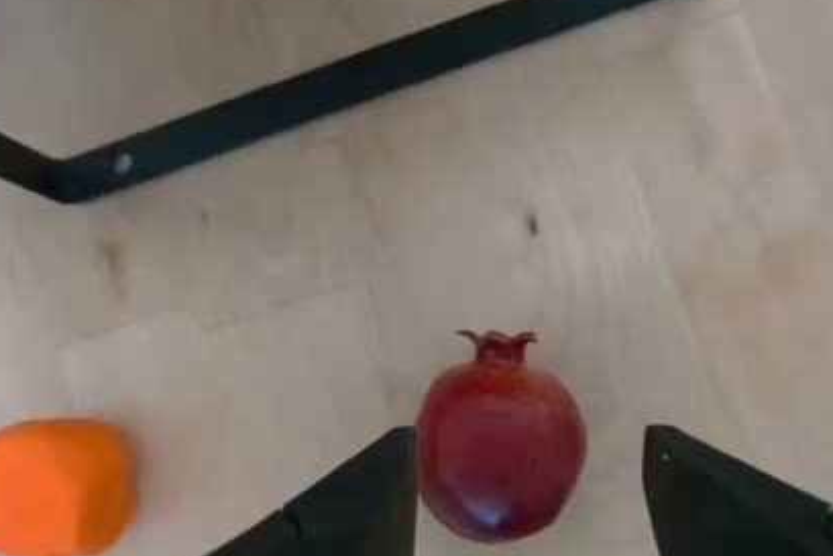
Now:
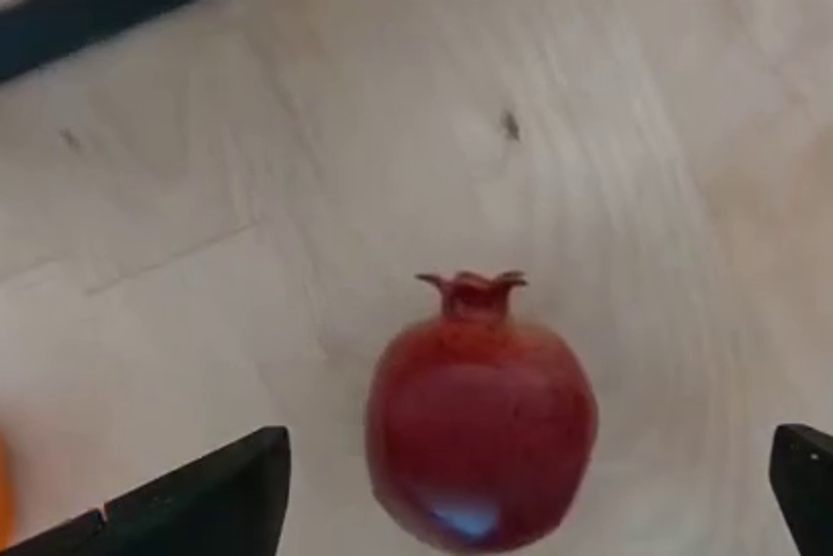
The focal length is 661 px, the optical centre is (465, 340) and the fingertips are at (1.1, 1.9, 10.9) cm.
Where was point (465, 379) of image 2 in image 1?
[490, 408]
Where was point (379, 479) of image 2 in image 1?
[427, 474]
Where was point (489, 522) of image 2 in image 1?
[502, 515]
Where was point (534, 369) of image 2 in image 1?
[540, 402]
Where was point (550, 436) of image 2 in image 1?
[550, 452]
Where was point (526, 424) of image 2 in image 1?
[533, 442]
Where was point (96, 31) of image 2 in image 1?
[233, 141]
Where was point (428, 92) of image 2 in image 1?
[473, 197]
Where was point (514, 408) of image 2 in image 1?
[525, 430]
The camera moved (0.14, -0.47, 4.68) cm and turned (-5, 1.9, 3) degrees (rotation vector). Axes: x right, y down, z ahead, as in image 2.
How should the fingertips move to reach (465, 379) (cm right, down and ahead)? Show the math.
In image 1: (490, 408)
Lens distortion: small
With the camera's turn undone = (490, 408) rotated by (5, -1.9, -3) degrees = (470, 349)
Disparity in y = 349 - 379 = -30 px
Pixels from centre = 349 - 340 = 9 px
Depth = (focal length * move down - pixels from centre * move ahead) / disparity = (661 * (-0.47) - 9 * 4.68) / (-30) = (-310.67 - 42.12) / (-30) = -352.79 / (-30) = 11.8 cm
Right of the camera = (x - centre x) * depth / focal length = (465 - 465) * 11.8 / 661 = 0.0 cm
Down from the camera = (y - centre y) * depth / focal length = (379 - 340) * 11.8 / 661 = 0.7 cm
Offset = (right, down, depth) - fingertips = (0.0, 0.7, 11.8) - (1.1, 1.9, 10.9) = (-1.1, -1.2, 0.9) cm
Would closing now pinch that exact spot? maybe
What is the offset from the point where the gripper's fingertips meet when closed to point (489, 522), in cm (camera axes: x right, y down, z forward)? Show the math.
In image 1: (502, 515)
Lens distortion: small
With the camera's turn undone = (502, 515) rotated by (5, -1.9, -3) degrees = (487, 453)
Disparity in y = 453 - 522 = -69 px
Pixels from centre = 453 - 340 = 113 px
Depth = (focal length * move down - pixels from centre * move ahead) / disparity = (661 * (-0.47) - 113 * 4.68) / (-69) = (-310.67 - 528.84) / (-69) = -839.51 / (-69) = 12.2 cm
Right of the camera = (x - centre x) * depth / focal length = (489 - 465) * 12.2 / 661 = 0.4 cm
Down from the camera = (y - centre y) * depth / focal length = (522 - 340) * 12.2 / 661 = 3.4 cm
Offset = (right, down, depth) - fingertips = (0.4, 3.4, 12.2) - (1.1, 1.9, 10.9) = (-0.7, 1.5, 1.3) cm
Would closing now pinch that exact spot? no
